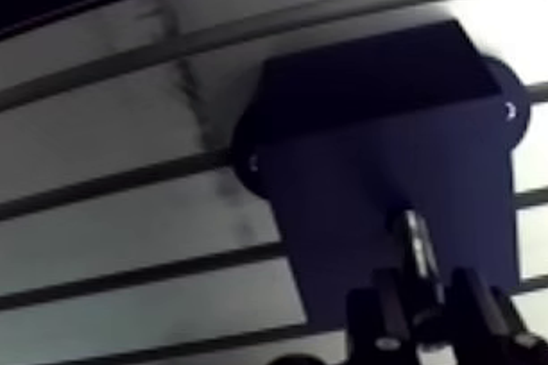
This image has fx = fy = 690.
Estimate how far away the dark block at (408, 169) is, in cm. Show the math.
True span ≈ 7.6 cm
Edges: (264, 199), (515, 148)
Span in the image = √((515 − 264)² + (199 − 148)²) = 256 px
Depth = focal length × true span / span in the image = 690 × 7.6 / 256 = 20.5 cm
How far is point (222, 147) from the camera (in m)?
0.278
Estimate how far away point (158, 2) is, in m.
0.238
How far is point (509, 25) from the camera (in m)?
0.244
